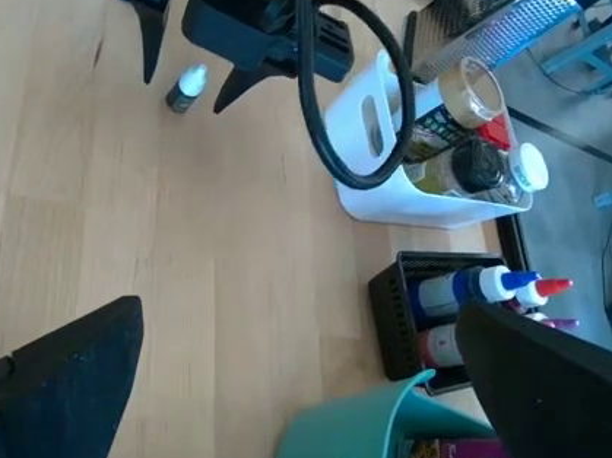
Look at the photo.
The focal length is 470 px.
What's the distance from my viewpoint to the surface at 598,89 (cm)? Return JSON.
=> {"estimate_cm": 351.9}
Estimate the distance from the camera to the surface at 51,292. I need it in cm. Return JSON.
=> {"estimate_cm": 26.8}
How far is the surface at 138,307 from where the picture was taken (cm)? Return JSON.
=> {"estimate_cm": 10.2}
